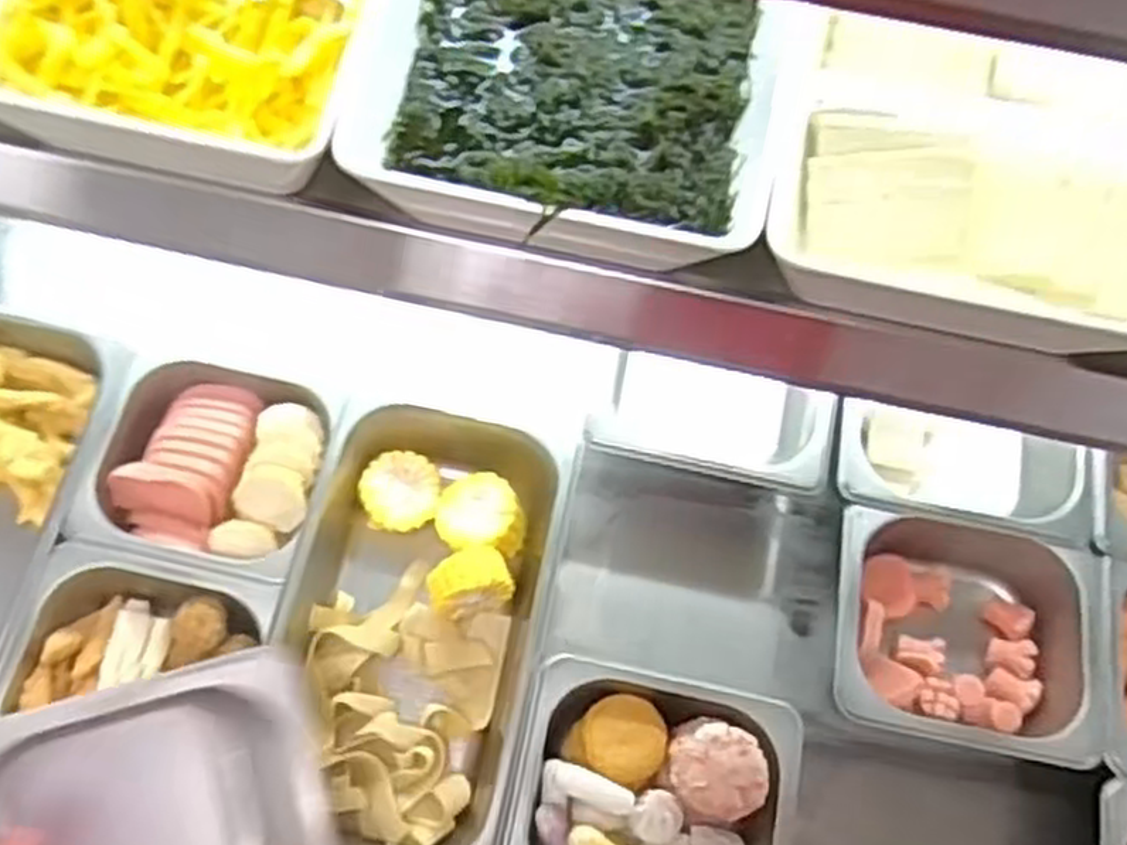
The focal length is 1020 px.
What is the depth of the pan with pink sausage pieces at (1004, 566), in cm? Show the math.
Opposite edges: (835, 636), (1102, 636)
Physical span ≈ 19.1 cm
Apparent span = 1102 − 835 = 267 px
Distance = focal length × physical span ÷ apparent span = 1020 × 19.1 ÷ 267 = 73.0 cm
